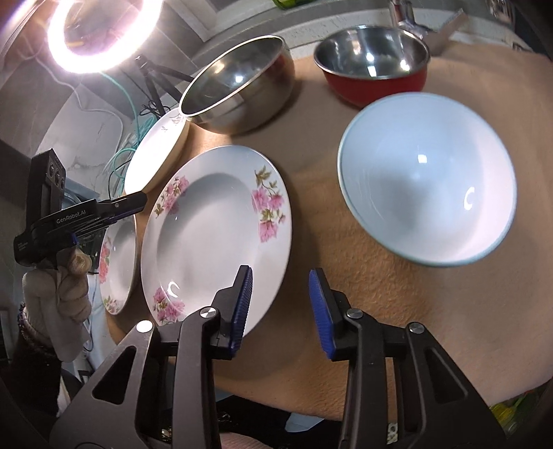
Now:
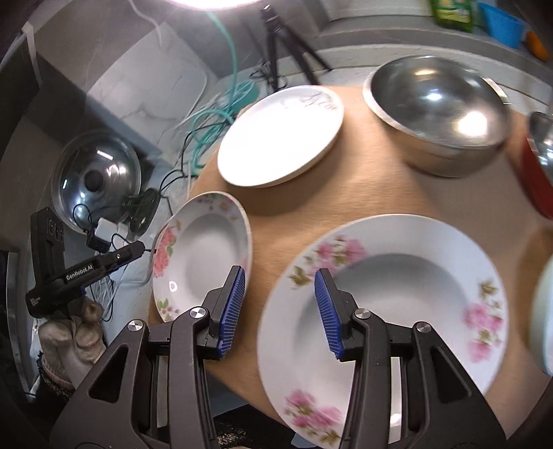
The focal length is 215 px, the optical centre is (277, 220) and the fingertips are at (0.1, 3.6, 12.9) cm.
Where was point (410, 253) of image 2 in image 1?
[211, 173]
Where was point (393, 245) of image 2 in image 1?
[201, 171]
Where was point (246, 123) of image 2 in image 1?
[142, 150]
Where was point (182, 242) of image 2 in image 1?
[113, 253]
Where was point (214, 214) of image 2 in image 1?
[126, 222]
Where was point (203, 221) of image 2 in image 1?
[122, 231]
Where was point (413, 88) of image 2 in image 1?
[222, 79]
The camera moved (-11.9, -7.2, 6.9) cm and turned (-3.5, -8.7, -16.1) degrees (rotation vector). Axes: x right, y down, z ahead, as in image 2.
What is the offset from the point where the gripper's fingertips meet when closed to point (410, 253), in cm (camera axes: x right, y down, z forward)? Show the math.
Same point in image 1: (211, 173)
Lens distortion: too large to triangulate
Estimated depth ≈ 13.5 cm
Right of the camera ≈ 9.9 cm
Down from the camera ≈ 2.5 cm
Offset = (right, down, depth) - fingertips = (9.9, 2.5, 13.5) - (0.1, 3.6, 12.9) = (9.8, -1.1, 0.6) cm
Would closing now pinch that exact spot? no
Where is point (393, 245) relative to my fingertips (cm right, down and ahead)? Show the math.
Same point in image 1: (201, 171)
Lens distortion: too large to triangulate
Estimated depth ≈ 14.3 cm
Right of the camera ≈ 8.7 cm
Down from the camera ≈ 1.9 cm
Offset = (right, down, depth) - fingertips = (8.7, 1.9, 14.3) - (0.1, 3.6, 12.9) = (8.6, -1.7, 1.4) cm
Would closing now pinch that exact spot? no
